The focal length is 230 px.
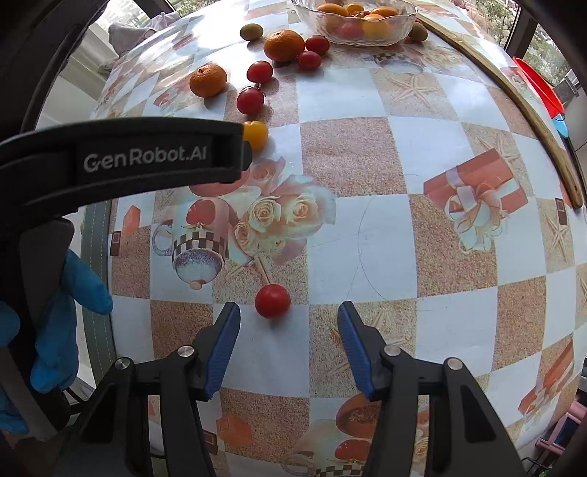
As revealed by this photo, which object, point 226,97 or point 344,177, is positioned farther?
point 226,97

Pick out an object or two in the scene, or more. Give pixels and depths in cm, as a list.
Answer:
- small red tomato (272,301): 11.8 cm

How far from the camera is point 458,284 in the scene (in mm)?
108

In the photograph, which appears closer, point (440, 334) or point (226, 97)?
point (440, 334)

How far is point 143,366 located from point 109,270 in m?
0.17

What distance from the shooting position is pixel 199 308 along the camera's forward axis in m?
0.15

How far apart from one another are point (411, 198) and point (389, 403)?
11.4cm

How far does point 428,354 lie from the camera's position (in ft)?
0.35

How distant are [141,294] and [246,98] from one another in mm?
180

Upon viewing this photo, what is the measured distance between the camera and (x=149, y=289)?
16.0 cm

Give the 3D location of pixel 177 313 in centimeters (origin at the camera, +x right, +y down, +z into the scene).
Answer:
(-8.3, 4.7, 15.0)

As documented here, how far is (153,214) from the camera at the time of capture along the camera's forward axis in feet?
0.55

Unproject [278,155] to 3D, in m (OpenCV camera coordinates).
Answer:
(-0.007, -0.065, 0.146)

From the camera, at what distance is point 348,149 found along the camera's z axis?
0.14m

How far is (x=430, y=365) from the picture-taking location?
66 millimetres

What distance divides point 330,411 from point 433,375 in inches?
3.22

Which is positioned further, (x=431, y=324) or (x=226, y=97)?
(x=226, y=97)

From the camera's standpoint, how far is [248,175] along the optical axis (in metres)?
0.15
